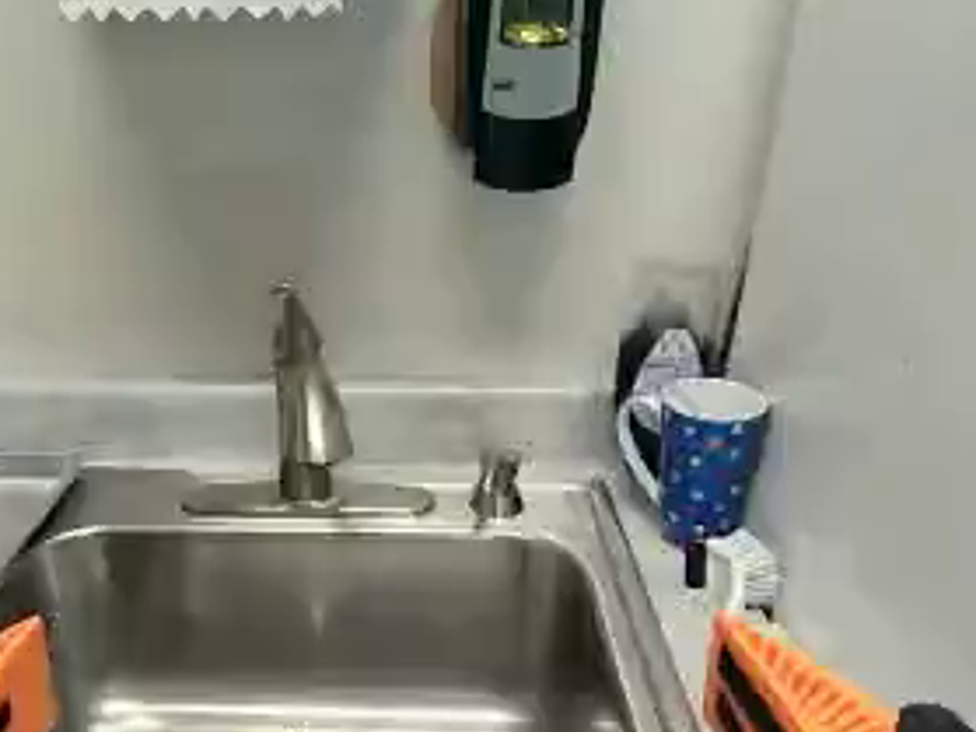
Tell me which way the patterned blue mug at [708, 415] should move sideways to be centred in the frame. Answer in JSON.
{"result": "left"}

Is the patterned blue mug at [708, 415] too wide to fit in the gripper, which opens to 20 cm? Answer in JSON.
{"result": false}

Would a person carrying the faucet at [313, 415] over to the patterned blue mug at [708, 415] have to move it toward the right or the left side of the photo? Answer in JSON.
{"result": "right"}

